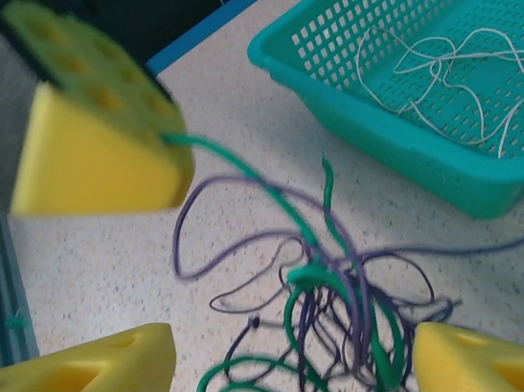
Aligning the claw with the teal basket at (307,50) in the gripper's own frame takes 15 mm right and 46 mm up.
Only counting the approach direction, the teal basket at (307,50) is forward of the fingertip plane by 309 mm.
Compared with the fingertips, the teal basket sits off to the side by 15 mm right.
